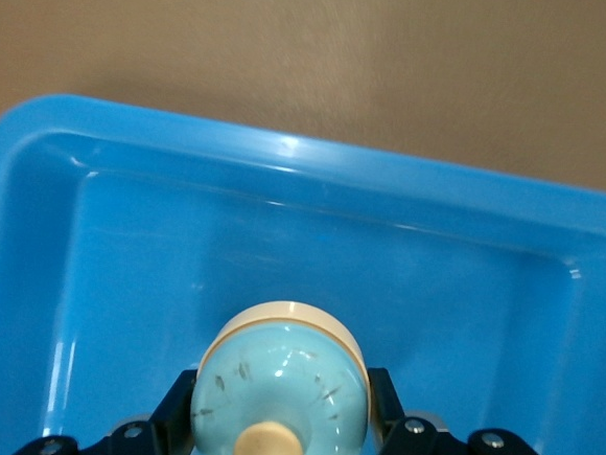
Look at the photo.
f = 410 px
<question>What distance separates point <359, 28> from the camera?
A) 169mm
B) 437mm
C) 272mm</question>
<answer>A</answer>
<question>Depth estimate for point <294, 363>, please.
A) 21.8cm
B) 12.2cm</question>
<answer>B</answer>
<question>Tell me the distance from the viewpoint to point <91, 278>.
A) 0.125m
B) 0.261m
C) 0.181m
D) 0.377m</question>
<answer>C</answer>
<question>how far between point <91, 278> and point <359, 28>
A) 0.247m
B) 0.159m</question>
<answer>B</answer>
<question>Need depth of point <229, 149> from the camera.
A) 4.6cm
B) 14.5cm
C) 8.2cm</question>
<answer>B</answer>
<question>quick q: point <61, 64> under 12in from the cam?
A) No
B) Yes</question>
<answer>B</answer>
